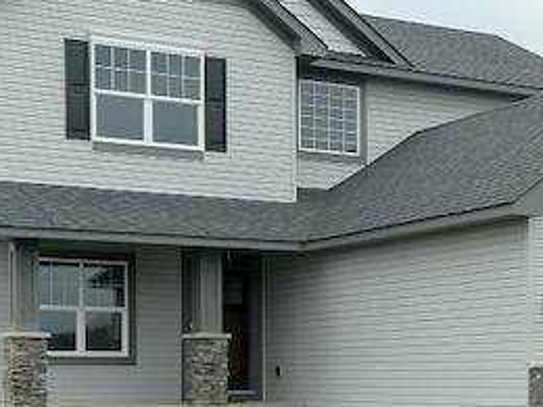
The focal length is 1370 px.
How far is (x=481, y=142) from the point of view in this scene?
2030 cm

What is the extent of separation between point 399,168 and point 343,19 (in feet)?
11.3

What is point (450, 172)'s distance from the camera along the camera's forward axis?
1966 centimetres

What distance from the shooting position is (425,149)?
72.6 feet

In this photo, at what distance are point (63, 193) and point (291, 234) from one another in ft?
11.2

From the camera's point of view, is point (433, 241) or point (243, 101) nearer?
point (433, 241)

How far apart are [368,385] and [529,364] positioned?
360 centimetres

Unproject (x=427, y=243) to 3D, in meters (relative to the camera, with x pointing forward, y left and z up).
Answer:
(18.70, -2.13, -0.55)

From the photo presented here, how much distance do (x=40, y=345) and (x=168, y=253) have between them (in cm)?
288

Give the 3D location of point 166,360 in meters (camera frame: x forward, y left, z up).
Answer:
(21.17, 1.60, -2.39)

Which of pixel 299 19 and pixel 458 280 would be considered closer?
pixel 458 280

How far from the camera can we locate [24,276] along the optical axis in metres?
19.3

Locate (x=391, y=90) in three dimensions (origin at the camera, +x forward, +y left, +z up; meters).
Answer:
(24.09, -2.12, 1.99)

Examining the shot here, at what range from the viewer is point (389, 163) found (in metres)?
22.6

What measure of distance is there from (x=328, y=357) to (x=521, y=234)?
490 cm

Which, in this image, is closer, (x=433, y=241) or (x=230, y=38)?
(x=433, y=241)

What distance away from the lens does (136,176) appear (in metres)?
21.0

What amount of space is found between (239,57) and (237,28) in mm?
472

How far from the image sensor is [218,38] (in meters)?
21.7

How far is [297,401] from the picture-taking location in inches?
849

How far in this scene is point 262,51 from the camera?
72.5 feet
